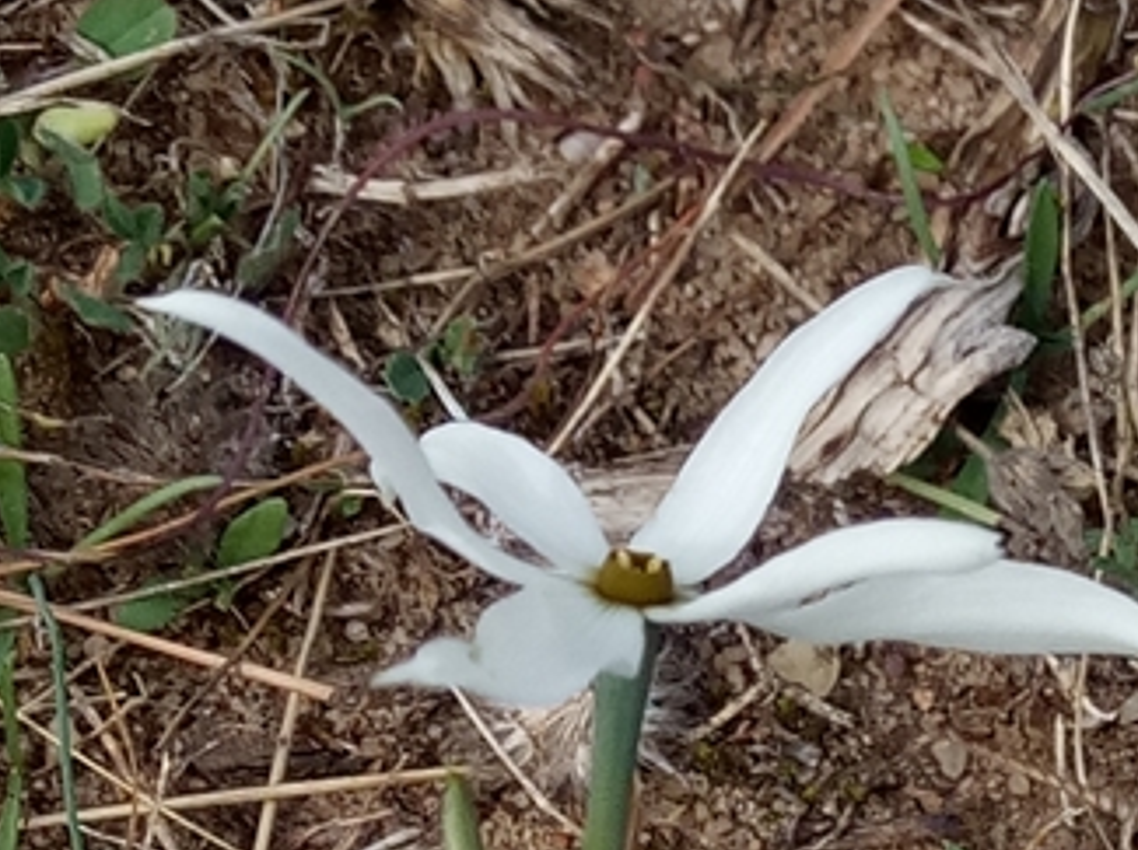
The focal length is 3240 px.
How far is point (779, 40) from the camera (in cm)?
15.9
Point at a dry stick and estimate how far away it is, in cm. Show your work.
Location: (250, 795)
Opposite edges: (29, 820), (456, 771)
Apparent span = √((456 - 29)² + (820 - 771)²) = 430 px
Physical span ≈ 1.9 cm
Depth = focal length × physical span / apparent span = 3240 × 1.9 / 430 = 14.3 cm
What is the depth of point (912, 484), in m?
0.15
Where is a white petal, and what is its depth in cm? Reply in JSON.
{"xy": [992, 617], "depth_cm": 10.1}
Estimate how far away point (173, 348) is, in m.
0.15
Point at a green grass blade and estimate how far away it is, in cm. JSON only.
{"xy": [68, 785], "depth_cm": 13.9}
